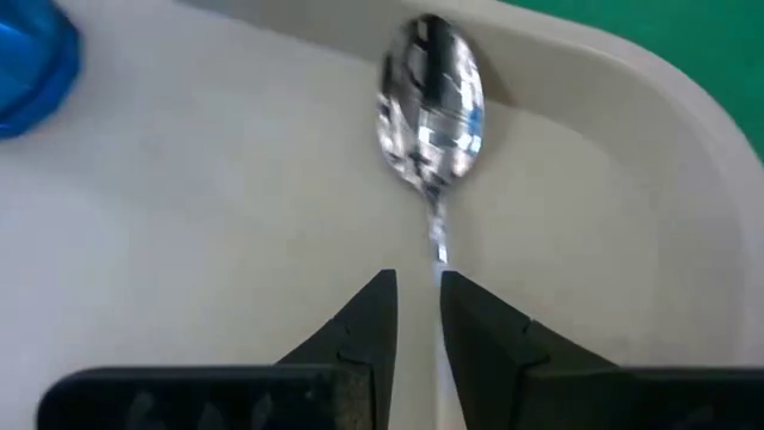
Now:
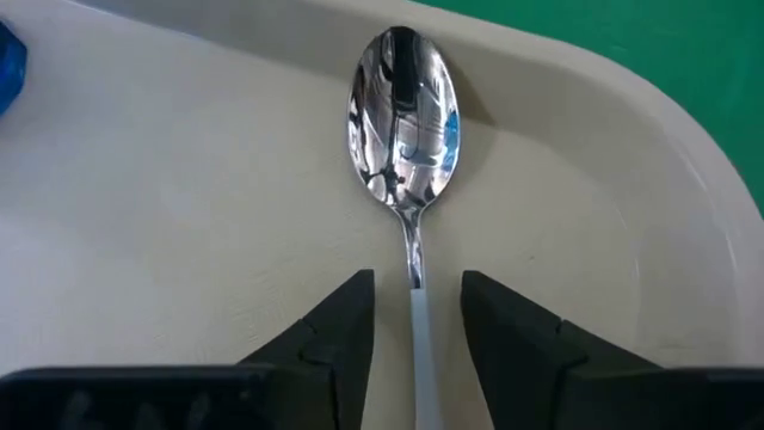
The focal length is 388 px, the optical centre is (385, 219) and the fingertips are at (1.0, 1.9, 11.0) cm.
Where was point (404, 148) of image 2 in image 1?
[431, 135]
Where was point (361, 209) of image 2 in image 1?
[388, 191]
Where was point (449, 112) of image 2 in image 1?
[473, 102]
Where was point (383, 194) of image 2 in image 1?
[411, 175]
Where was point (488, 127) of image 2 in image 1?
[512, 108]
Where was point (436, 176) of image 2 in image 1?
[460, 159]
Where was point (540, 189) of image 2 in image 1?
[560, 174]
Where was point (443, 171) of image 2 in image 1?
[467, 155]
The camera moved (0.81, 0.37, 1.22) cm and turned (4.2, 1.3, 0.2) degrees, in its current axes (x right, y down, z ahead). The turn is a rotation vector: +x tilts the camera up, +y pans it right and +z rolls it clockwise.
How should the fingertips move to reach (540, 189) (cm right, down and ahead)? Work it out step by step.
In image 1: (560, 174)
Lens distortion: small
Without the rotation = (560, 174) rotated by (-4.2, -1.3, -0.2) degrees = (548, 202)
Parallax in y = 202 - 189 = 13 px
Pixels from centre = 202 - 219 = -17 px
Depth = (focal length · move down - pixels from centre · move ahead) / parallax = (388 · 0.37 - (-17) · 1.22) / 13 = (143.56 - (-20.74)) / 13 = 164.3 / 13 = 12.6 cm
Right of the camera = (x - centre x) · depth / focal length = (540 - 385) · 12.6 / 388 = 5.0 cm
Down from the camera = (y - centre y) · depth / focal length = (189 - 219) · 12.6 / 388 = -1.0 cm
From the fingertips = (right, down, depth) - fingertips = (5.0, -1.0, 12.6) - (1.0, 1.9, 11.0) = (4.0, -2.9, 1.6) cm
Between the fingers? no
